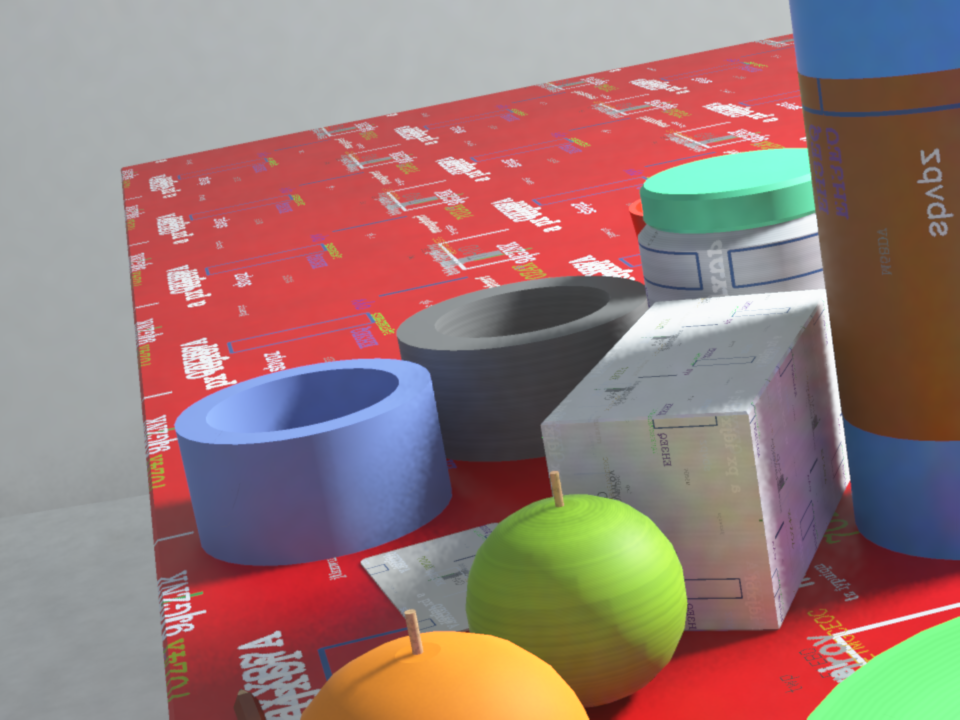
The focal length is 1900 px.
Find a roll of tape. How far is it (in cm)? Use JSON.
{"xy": [315, 467], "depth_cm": 68.9}
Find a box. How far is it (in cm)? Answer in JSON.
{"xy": [717, 444], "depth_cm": 56.0}
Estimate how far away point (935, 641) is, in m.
0.51
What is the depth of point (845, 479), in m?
0.68
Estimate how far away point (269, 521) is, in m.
0.70
